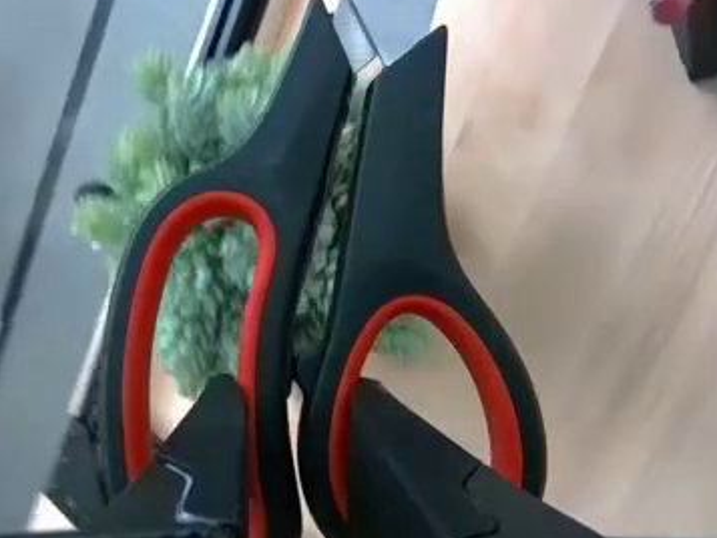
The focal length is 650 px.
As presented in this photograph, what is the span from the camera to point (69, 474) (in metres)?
0.40

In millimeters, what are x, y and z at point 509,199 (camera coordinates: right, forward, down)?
(66, 306, -30)

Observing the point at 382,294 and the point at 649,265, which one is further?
the point at 649,265

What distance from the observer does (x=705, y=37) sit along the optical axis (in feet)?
0.84

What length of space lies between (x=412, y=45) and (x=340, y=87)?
1.5cm

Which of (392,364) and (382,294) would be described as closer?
(382,294)

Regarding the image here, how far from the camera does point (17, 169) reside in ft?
6.20

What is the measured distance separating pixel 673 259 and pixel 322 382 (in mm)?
219

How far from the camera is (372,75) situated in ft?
0.38

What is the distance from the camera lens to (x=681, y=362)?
27.1 centimetres

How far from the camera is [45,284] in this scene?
1779mm

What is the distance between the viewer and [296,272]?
103 mm

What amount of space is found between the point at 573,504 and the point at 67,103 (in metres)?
1.87

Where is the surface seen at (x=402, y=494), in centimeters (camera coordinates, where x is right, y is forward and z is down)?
(0.5, 7.2, 2.5)

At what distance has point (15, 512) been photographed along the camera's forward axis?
176.3 centimetres

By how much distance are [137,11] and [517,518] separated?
1.88m

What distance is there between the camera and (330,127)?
0.11 metres

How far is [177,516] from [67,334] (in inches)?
72.77

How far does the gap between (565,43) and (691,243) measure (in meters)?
0.10

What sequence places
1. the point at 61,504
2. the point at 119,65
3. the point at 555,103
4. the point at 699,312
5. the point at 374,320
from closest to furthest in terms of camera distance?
the point at 374,320 < the point at 699,312 < the point at 555,103 < the point at 61,504 < the point at 119,65

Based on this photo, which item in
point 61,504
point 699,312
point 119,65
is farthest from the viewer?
point 119,65

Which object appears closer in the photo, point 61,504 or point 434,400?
point 434,400

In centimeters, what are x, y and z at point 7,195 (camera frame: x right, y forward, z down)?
(-109.6, 190.3, -23.3)
